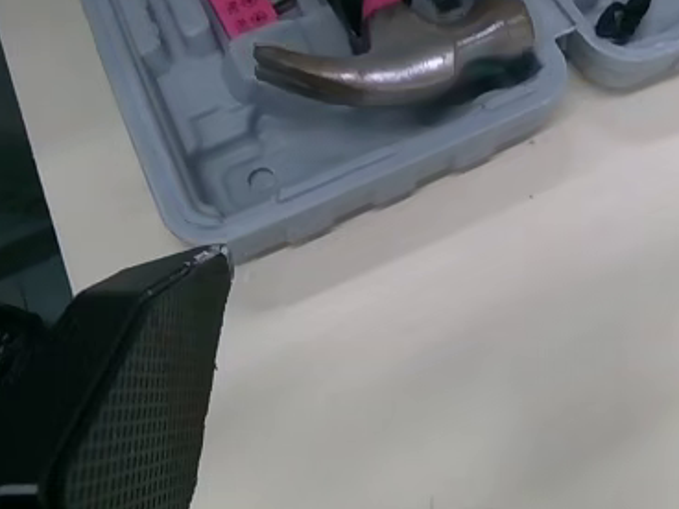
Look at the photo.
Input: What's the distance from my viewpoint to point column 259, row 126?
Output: About 8.8 inches.
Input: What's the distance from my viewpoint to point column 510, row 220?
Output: About 8.4 inches.
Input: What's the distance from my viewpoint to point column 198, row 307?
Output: About 3.5 inches.
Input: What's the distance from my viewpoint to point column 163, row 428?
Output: About 3.2 inches.
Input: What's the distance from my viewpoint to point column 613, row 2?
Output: About 8.5 inches.
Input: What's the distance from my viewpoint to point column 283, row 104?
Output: About 8.7 inches.
